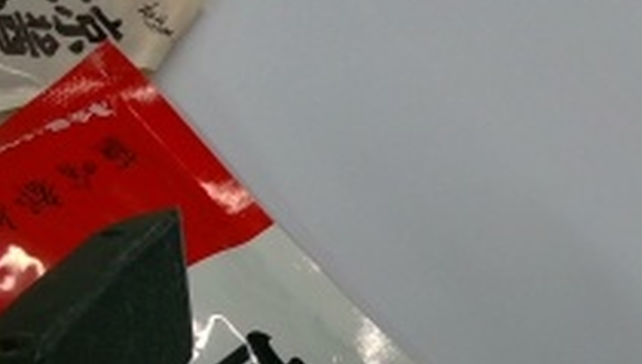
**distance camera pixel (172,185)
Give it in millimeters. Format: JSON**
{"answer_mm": 167}

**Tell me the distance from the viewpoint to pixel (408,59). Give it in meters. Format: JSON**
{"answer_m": 0.233}

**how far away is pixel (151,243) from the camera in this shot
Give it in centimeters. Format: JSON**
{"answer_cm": 8.8}

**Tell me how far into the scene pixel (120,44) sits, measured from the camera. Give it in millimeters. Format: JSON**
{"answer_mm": 202}

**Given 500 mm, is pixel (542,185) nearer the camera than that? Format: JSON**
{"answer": true}

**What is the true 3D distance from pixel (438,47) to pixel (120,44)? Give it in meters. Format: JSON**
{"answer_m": 0.108}

